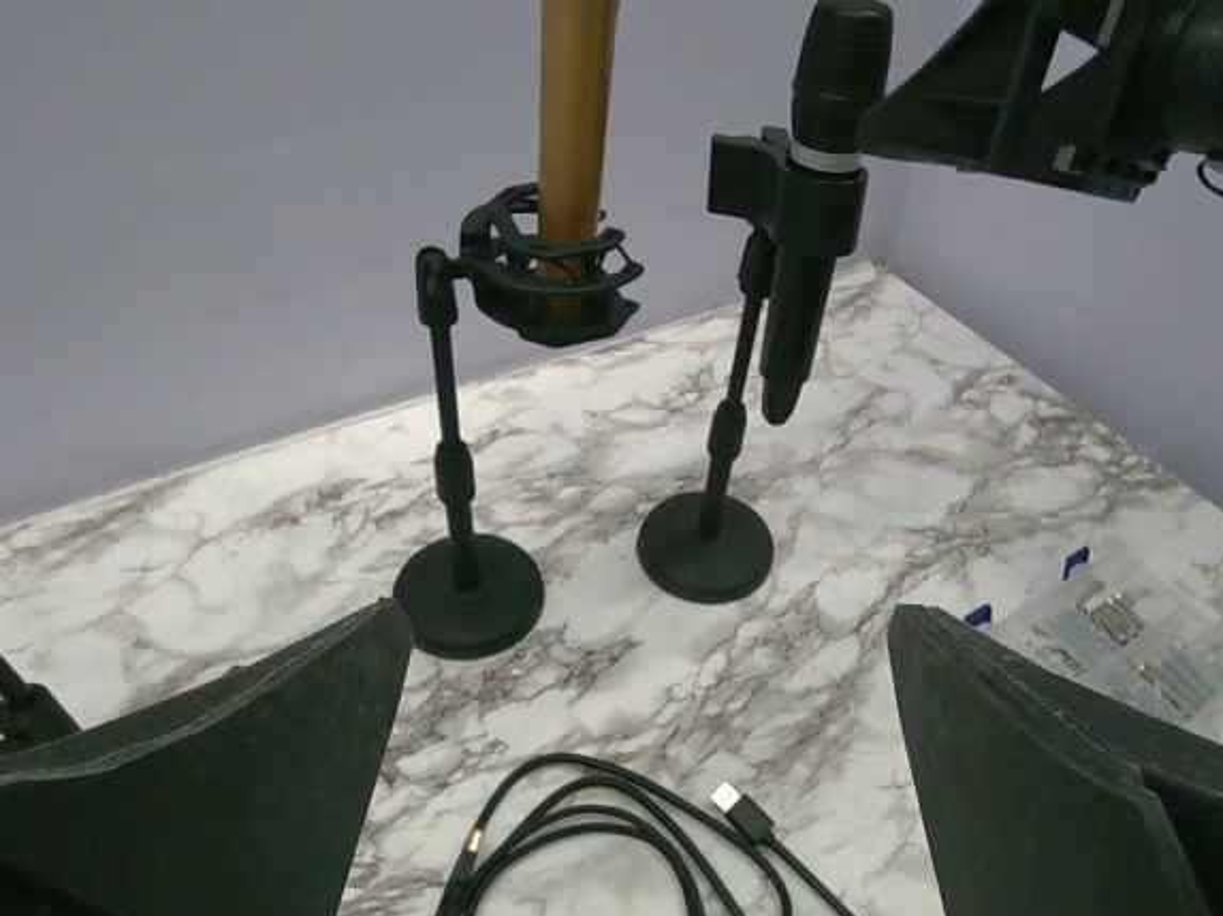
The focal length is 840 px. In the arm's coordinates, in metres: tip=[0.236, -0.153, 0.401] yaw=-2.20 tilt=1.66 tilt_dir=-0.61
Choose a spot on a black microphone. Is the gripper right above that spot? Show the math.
Black microphone: at (846, 48)
Where the gripper would land: below the picture
Gap right in the picture ≈ 0.075 m
Gap up in the picture ≈ 0.325 m
Picture right, in the arm's axes = (cos(yaw), sin(yaw)) = (cos(-2.20), sin(-2.20)) = (-0.589, -0.808)
Picture up, in the arm's axes = (-sin(yaw), cos(yaw)) = (0.808, -0.589)
Move = gap right * picture right + gap up * picture up = 0.075 * (-0.589, -0.808) + 0.325 * (0.808, -0.589) = (0.218, -0.252) m
Target = tip + move = (0.236, -0.153) + (0.218, -0.252) = (0.454, -0.405) m
Distance to move = sqrt(0.218^2 + (-0.252)^2) = 0.333 m
Lined up (within 0.02 m)? 0.333 >= 0.02, so no
